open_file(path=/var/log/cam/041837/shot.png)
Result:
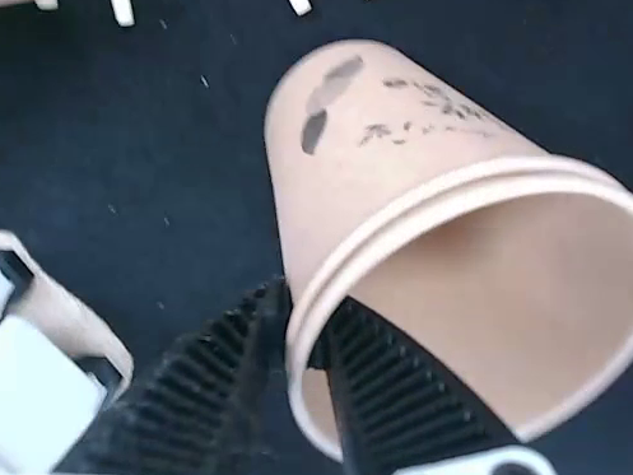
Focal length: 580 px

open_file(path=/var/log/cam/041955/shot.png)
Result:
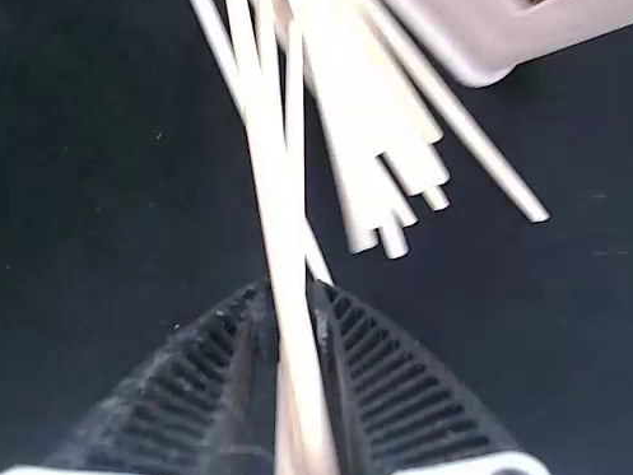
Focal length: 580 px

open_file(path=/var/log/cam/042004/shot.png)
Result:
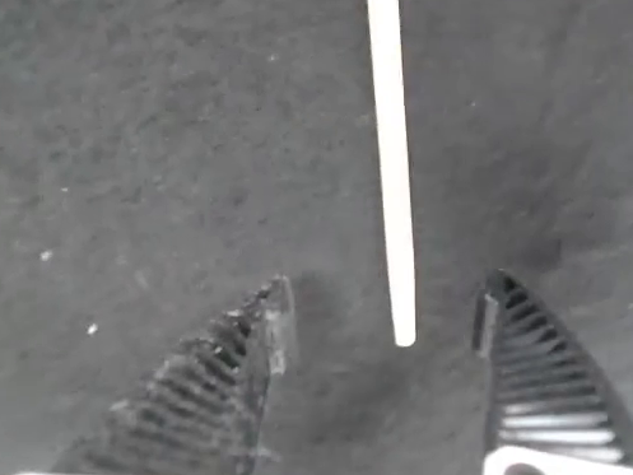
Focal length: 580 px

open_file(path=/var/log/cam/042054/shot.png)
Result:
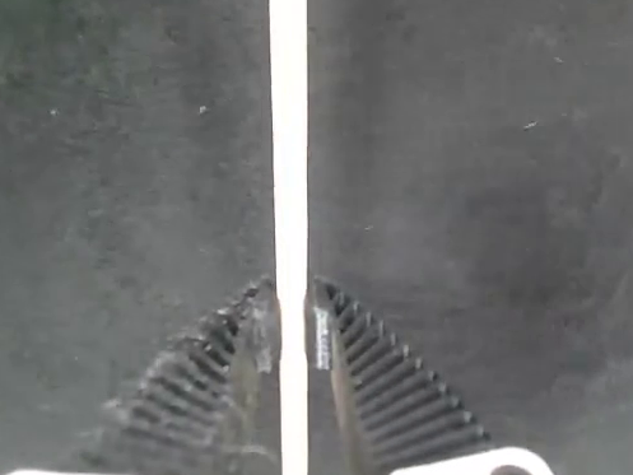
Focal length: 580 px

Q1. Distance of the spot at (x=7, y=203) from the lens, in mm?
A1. 138 mm

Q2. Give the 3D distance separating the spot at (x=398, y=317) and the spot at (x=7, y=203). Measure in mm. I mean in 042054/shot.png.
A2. 102 mm

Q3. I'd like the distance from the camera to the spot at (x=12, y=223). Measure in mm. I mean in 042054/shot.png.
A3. 140 mm

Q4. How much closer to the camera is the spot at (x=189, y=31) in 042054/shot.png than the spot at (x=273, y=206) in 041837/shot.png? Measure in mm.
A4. 62 mm

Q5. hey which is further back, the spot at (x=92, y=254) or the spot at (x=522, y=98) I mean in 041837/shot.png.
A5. The spot at (x=92, y=254)

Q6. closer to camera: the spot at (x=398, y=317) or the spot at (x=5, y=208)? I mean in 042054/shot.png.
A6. The spot at (x=5, y=208)

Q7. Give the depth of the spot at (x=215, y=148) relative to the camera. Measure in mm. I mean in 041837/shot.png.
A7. 184 mm

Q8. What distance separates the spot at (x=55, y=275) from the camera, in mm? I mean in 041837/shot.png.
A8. 207 mm

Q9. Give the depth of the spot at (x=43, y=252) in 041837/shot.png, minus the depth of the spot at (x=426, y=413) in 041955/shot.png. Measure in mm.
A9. 111 mm

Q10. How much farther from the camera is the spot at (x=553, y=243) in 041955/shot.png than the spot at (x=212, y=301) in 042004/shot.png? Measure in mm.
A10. 131 mm

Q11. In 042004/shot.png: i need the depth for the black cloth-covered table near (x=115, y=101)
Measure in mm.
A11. 113 mm

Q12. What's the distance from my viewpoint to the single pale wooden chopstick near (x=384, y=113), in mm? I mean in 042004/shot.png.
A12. 123 mm

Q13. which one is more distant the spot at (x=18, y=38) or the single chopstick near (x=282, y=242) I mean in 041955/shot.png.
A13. The spot at (x=18, y=38)

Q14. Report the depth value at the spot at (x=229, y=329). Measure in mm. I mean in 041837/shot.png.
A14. 113 mm

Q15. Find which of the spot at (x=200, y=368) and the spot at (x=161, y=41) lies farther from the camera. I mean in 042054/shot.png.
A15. The spot at (x=161, y=41)

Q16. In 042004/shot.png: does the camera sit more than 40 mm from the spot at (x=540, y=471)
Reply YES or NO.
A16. YES

